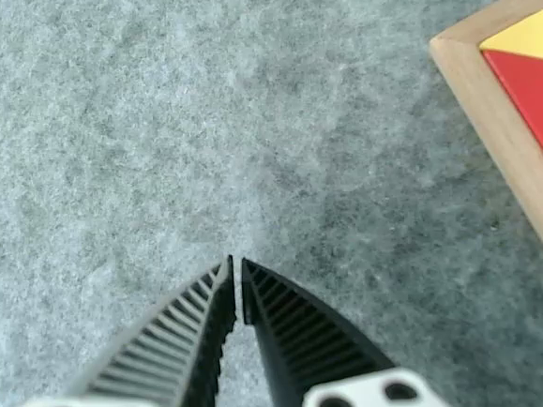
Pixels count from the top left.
The 3D distance between the point at 127,243 and the point at 236,399 comes to 7.3 centimetres.
When the point at 100,70 and the point at 461,129 are compared by camera distance, the farther is the point at 100,70.
Depth-wise, of the point at 503,384 and the point at 236,399, the nearer is the point at 503,384.
Of the point at 127,243 and the point at 354,108, the camera is farther from the point at 127,243.
The depth at the point at 212,213 is 15.9 centimetres.
